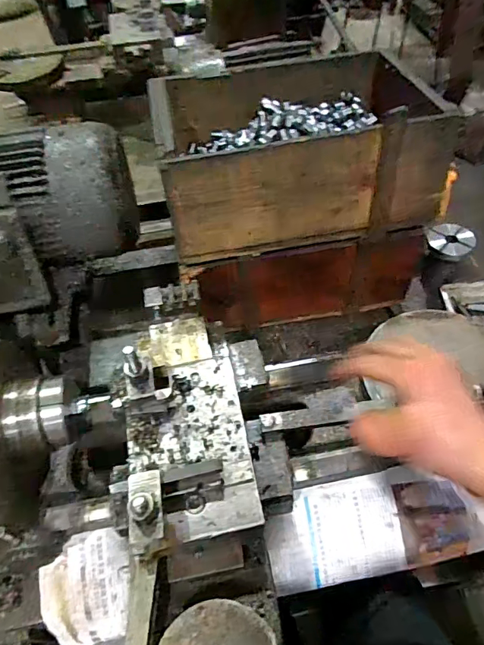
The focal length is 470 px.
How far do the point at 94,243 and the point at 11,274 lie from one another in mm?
117

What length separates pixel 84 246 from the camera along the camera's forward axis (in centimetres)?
64.6

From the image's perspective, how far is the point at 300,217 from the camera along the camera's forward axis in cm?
60.1

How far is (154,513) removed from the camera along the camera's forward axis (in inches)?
14.47

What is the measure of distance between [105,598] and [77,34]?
2696mm

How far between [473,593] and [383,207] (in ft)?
3.35

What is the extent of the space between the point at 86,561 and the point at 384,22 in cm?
250.9

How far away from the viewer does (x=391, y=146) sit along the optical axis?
0.54m

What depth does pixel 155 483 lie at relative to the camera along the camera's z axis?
15.04 inches

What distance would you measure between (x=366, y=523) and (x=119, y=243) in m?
0.49

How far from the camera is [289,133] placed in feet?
2.08

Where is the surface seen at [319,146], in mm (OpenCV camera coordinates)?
(87, -199, 530)

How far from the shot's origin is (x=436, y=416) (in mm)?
308

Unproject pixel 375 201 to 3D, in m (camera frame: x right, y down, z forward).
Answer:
(0.169, -0.154, 0.595)

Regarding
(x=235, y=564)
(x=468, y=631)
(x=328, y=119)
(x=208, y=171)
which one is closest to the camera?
(x=235, y=564)

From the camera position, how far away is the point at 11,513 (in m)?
0.45

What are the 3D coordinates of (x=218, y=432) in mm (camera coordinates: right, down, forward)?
(-22, 105, 450)

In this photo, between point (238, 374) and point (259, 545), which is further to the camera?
point (238, 374)

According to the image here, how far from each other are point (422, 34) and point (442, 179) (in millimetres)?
2063

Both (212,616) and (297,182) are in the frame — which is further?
(297,182)

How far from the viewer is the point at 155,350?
55.9 centimetres

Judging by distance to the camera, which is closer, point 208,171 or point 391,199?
point 208,171

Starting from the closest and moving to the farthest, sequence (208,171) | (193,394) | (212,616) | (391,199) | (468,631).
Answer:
(212,616) → (193,394) → (208,171) → (391,199) → (468,631)
